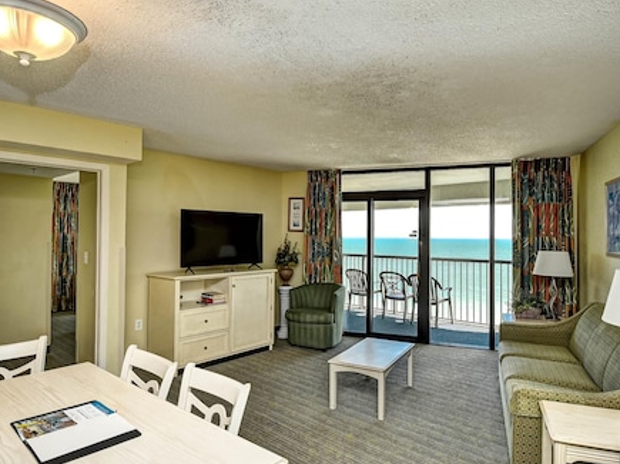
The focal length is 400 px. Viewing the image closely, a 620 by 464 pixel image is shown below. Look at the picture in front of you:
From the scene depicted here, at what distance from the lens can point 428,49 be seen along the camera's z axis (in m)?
1.97

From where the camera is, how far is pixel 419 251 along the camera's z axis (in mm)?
5419

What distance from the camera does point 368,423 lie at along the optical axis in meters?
3.10

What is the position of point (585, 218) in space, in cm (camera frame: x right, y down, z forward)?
(306, -15, 428)

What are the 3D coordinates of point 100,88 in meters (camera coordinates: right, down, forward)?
(-1.36, -0.94, 2.70)

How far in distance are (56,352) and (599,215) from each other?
6.13 metres

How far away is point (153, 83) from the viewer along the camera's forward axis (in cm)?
256

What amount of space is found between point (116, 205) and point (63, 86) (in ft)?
4.55

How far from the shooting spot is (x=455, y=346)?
5.15m

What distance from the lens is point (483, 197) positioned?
5.12m

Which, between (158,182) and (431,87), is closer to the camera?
(431,87)

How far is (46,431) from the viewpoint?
150 centimetres

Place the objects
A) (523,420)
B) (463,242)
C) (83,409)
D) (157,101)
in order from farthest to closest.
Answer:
(463,242)
(157,101)
(523,420)
(83,409)

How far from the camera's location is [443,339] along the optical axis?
5542 millimetres

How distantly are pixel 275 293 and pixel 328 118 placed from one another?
11.0 ft

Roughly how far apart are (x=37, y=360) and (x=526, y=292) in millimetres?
4707

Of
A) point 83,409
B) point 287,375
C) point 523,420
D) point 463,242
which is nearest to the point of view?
point 83,409

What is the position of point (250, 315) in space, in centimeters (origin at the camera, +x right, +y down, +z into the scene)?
(-72, 102, 503)

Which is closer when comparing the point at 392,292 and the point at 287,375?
the point at 287,375

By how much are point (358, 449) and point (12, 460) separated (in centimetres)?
204

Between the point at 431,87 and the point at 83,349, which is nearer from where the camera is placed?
the point at 431,87

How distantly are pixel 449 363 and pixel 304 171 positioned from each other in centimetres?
334

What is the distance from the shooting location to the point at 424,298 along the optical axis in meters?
5.40
